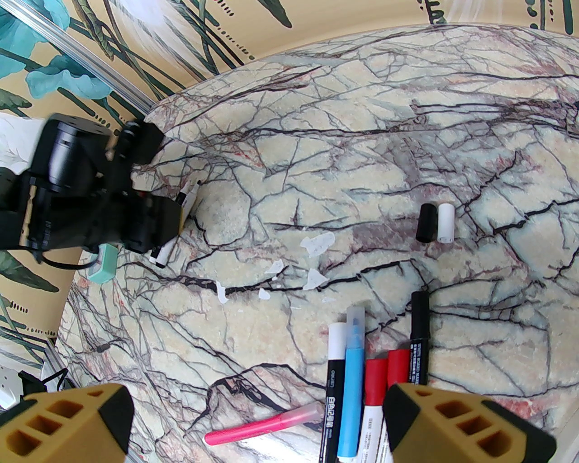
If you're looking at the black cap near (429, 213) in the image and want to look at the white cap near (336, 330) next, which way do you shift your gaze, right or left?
left

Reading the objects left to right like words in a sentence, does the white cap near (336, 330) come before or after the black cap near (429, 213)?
before

